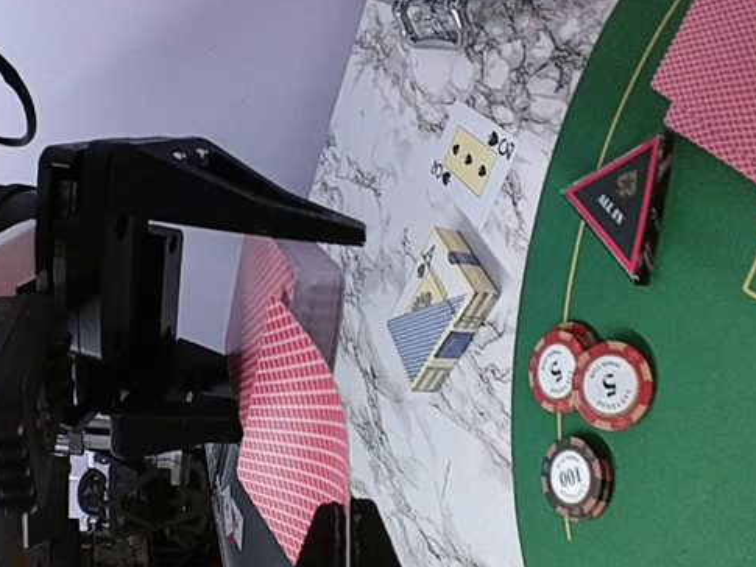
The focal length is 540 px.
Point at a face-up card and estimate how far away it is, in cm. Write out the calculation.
Pixel: (476, 151)
Endpoints: (454, 201), (487, 120)
Span in pixels = √((487 - 454)² + (201 - 120)²) = 87 px
Real span ≈ 6.0 cm
Distance from the camera = focal length · real span / span in pixels = 540 · 6.0 / 87 = 37.2 cm
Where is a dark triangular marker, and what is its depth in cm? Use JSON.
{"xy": [619, 201], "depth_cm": 21.8}
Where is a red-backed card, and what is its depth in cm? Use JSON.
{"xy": [293, 450], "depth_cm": 13.5}
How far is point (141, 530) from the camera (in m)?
2.751
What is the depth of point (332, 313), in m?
0.133
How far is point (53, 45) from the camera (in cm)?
52.0
